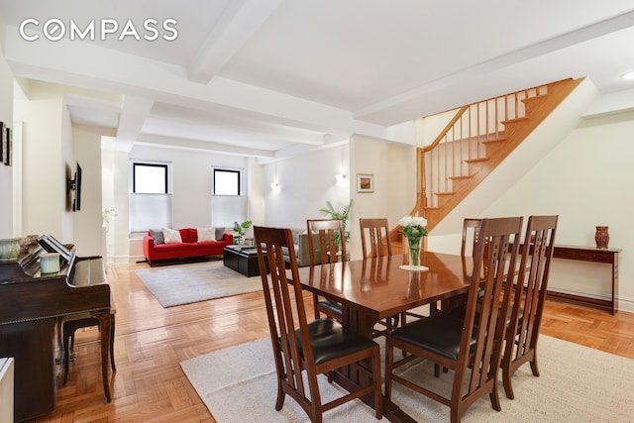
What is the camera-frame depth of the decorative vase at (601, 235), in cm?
368.8
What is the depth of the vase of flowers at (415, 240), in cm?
224.8
